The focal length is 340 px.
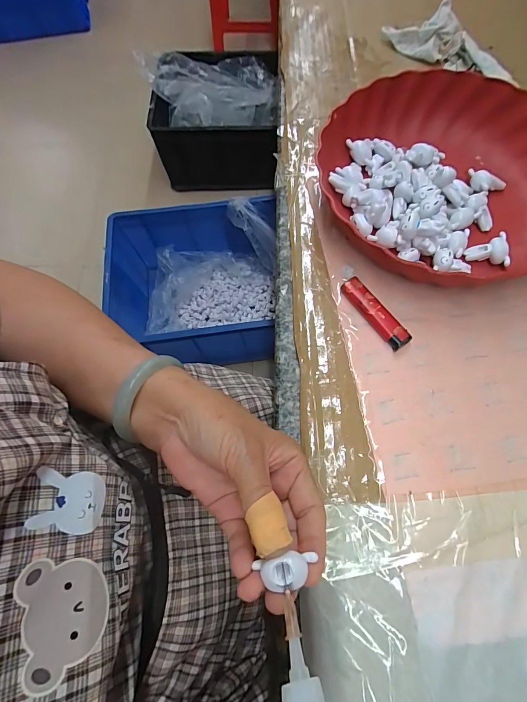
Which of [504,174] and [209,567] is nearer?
[209,567]

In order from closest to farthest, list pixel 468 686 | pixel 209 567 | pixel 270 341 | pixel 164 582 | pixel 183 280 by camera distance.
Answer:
pixel 468 686, pixel 164 582, pixel 209 567, pixel 270 341, pixel 183 280

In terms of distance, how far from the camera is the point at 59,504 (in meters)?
0.181

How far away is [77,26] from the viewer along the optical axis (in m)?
2.149

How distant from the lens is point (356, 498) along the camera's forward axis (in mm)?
236

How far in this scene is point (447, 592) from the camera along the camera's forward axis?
0.203 metres

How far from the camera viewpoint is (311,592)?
21.5 centimetres

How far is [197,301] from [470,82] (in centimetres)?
93.6

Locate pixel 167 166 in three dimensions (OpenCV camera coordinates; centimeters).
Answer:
(-36.0, -70.6, 142.8)

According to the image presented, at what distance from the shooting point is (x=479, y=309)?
291 millimetres

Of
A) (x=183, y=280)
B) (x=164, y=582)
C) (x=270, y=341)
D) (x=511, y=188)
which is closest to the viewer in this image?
(x=164, y=582)

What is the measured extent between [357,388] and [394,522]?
0.335 ft

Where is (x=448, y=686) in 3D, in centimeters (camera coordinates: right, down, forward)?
(11.5, 20.9, 18.4)

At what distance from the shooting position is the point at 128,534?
208mm

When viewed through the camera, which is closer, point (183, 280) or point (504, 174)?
point (504, 174)

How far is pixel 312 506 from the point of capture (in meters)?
0.200

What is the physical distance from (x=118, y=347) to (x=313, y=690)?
0.229 meters

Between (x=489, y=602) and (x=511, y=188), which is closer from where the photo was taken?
(x=489, y=602)

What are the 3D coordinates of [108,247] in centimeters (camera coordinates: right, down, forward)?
(-45.4, -30.1, 110.2)

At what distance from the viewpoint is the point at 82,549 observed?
17.9cm

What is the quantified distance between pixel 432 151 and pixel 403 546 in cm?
36.4

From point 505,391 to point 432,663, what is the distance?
20.0 centimetres

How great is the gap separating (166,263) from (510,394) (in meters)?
1.041
